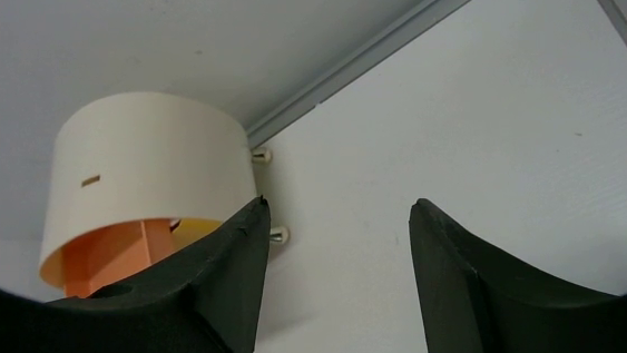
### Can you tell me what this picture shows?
Two black gripper fingers reach in from the bottom of the view, with a cream-coloured rounded object with an orange inner part on the left, against a plain pale background crossed by a grey strip.

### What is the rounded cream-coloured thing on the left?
It looks like a curved plastic housing or container with an orange part inside its open end, though its exact purpose isn't clear.

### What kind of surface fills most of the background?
It is a plain, smooth, whitish-grey surface with a few small dark specks.

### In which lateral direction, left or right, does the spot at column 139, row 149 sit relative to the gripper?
left

